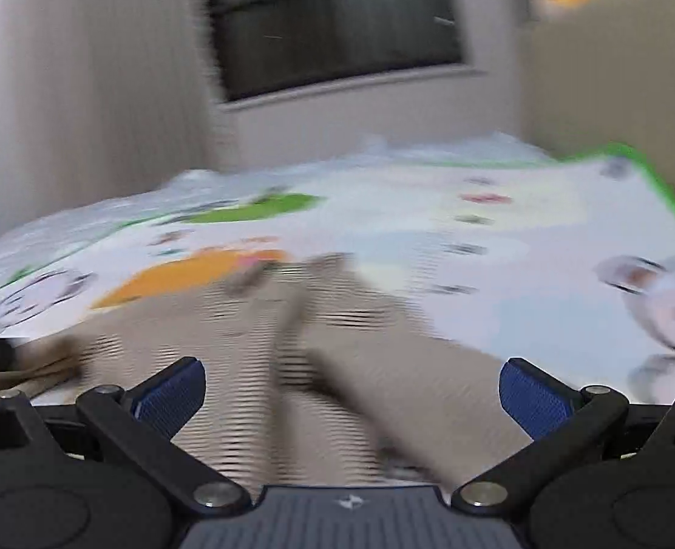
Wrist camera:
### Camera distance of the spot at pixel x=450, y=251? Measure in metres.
0.476 metres

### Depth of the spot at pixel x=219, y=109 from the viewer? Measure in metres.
2.161 metres

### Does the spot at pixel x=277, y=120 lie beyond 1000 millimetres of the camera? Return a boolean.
true

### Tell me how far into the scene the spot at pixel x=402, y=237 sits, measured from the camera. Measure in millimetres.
542 millimetres

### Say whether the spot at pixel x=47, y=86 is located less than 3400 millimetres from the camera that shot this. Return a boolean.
true

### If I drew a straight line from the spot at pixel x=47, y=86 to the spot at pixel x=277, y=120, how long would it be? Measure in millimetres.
1217 millimetres

